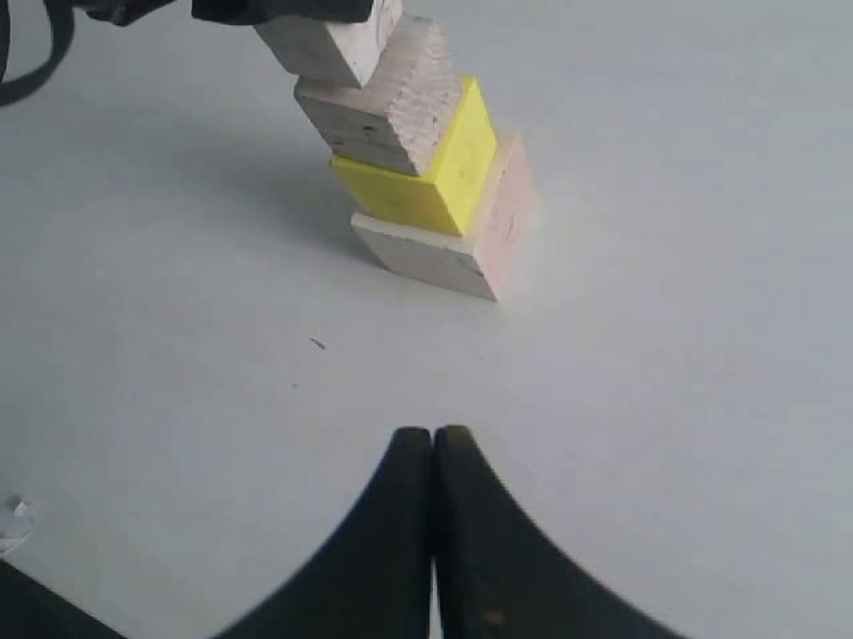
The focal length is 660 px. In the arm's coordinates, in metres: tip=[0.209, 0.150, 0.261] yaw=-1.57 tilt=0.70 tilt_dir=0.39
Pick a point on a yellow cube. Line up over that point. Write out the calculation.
Yellow cube: at (436, 200)
Spot straight below the gripper: (563, 483)
Gap right in the picture ≈ -0.046 m
Gap up in the picture ≈ 0.132 m
Picture right, in the arm's axes = (cos(yaw), sin(yaw)) = (cos(-1.57), sin(-1.57)) = (0.001, -1.000)
Picture up, in the arm's axes = (-sin(yaw), cos(yaw)) = (1.000, 0.001)
Move = gap right * picture right + gap up * picture up = -0.046 * (0.001, -1.000) + 0.132 * (1.000, 0.001) = (0.132, 0.046) m
New position = tip + move = (0.209, 0.150) + (0.132, 0.046) = (0.341, 0.196) m
Distance to move = sqrt(0.132^2 + 0.046^2) = 0.140 m
Lined up already (within 0.02 m)? 0.140 >= 0.02, so no
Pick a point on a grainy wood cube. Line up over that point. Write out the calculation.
Grainy wood cube: at (389, 123)
Spot straight below the gripper: (563, 483)
Gap right in the picture ≈ -0.049 m
Gap up in the picture ≈ 0.140 m
Picture right, in the arm's axes = (cos(yaw), sin(yaw)) = (cos(-1.57), sin(-1.57)) = (0.001, -1.000)
Picture up, in the arm's axes = (-sin(yaw), cos(yaw)) = (1.000, 0.001)
Move = gap right * picture right + gap up * picture up = -0.049 * (0.001, -1.000) + 0.140 * (1.000, 0.001) = (0.140, 0.049) m
New position = tip + move = (0.209, 0.150) + (0.140, 0.049) = (0.349, 0.199) m
Distance to move = sqrt(0.140^2 + 0.049^2) = 0.148 m
Lined up already (within 0.02 m)? 0.148 >= 0.02, so no
